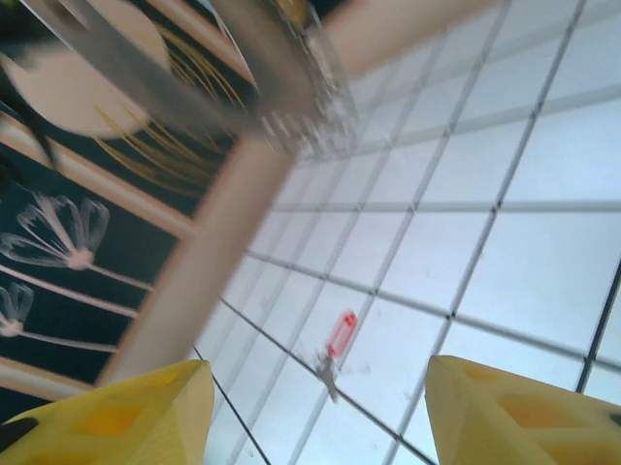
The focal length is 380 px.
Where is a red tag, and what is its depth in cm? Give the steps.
Pixel: (343, 329)
Edges: (330, 357), (353, 312)
Size in the image = √((353 − 330)² + (357 − 312)²) = 51 px
Real size ≈ 5.2 cm
Distance from the camera = focal length × real size ÷ size in the image = 380 × 5.2 ÷ 51 = 38.7 cm
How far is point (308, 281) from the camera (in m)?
0.51
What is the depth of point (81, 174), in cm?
66.3
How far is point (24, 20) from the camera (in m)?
0.18
